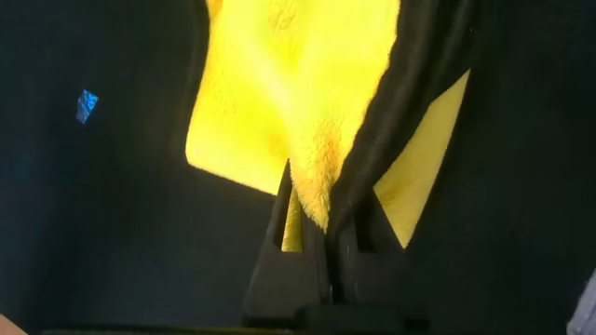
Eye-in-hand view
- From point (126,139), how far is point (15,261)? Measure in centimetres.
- Roughly 17.1 cm
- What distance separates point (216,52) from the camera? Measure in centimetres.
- Roughly 18.0 cm
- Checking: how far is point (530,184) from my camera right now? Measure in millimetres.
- Roughly 161 mm
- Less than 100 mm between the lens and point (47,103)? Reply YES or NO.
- NO
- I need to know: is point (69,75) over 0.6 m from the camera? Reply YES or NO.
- NO
